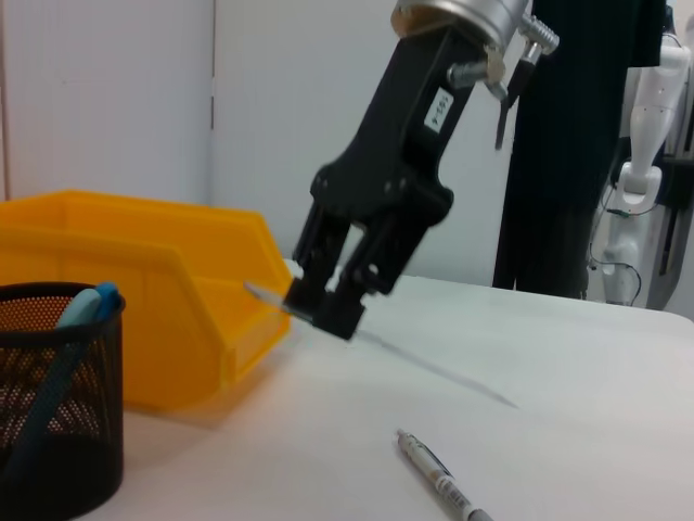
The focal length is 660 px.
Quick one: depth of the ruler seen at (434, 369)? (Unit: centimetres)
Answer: 55.7
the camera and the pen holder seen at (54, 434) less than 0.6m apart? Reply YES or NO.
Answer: YES
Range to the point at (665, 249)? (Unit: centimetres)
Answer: 191.8
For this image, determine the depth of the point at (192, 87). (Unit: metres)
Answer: 0.846
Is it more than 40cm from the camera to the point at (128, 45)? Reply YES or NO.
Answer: YES
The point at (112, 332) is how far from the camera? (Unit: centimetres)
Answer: 33.8
